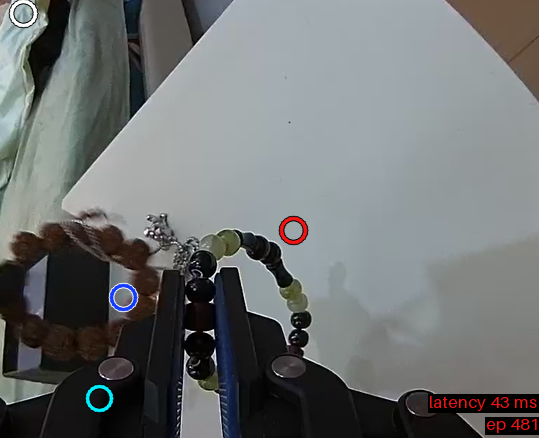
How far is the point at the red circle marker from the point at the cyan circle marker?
My estimate is 16.6cm.
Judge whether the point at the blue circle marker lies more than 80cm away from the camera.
No
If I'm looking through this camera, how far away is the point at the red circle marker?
That's 22.9cm.
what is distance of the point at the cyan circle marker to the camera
It's about 7.0cm away.
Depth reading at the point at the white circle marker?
About 74.9cm.
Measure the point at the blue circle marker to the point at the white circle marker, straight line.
That's roughly 76.2cm.
